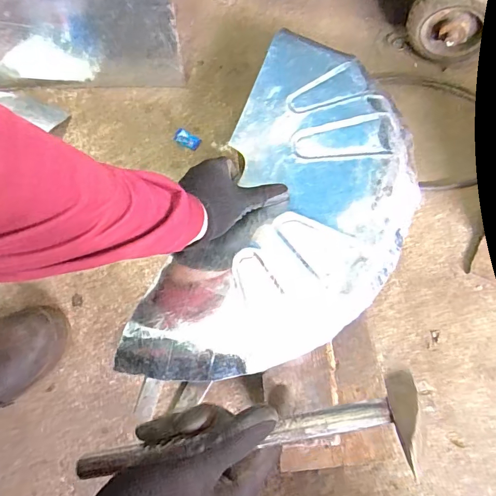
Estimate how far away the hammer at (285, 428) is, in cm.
28.7
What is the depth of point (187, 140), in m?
0.707
